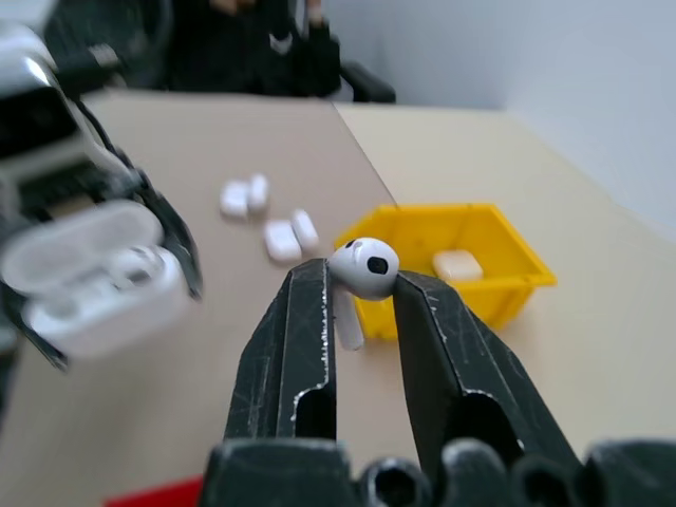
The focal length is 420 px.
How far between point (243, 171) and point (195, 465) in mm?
353

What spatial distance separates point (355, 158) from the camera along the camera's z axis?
60.8 centimetres

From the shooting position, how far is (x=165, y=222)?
18.1cm

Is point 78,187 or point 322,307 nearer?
point 322,307

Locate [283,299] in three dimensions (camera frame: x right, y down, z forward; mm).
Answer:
(-9, 8, 76)

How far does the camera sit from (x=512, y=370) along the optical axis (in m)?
0.063

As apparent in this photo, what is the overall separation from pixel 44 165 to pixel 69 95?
3.4cm

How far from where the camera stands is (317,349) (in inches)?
2.45

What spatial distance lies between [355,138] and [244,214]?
0.914ft

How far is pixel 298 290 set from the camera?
77 mm

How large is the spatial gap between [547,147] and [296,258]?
582 mm

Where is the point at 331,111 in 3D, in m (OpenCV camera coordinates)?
(-0.005, -0.247, 0.727)

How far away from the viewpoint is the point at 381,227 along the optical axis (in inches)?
16.00

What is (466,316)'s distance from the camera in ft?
0.235

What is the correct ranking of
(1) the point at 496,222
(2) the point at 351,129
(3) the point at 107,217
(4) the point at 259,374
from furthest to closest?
1. (2) the point at 351,129
2. (1) the point at 496,222
3. (3) the point at 107,217
4. (4) the point at 259,374

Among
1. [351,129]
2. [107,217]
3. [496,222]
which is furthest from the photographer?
[351,129]

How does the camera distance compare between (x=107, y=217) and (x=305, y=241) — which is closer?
(x=107, y=217)

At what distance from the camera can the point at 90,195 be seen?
6.75 inches

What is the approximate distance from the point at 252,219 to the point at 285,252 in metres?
0.076

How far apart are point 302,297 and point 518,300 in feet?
1.126

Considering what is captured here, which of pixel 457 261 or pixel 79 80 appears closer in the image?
pixel 79 80

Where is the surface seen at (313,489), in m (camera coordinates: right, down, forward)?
(-0.002, 0.026, 0.045)

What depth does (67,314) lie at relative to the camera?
14.2 centimetres
